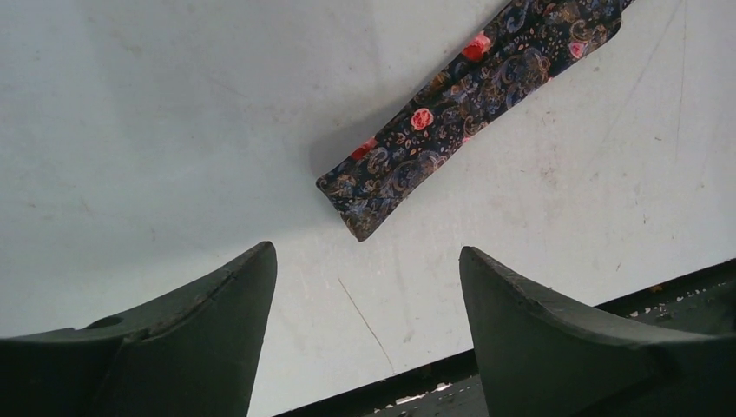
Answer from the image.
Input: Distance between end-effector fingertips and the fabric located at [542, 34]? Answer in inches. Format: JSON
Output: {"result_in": 6.6}
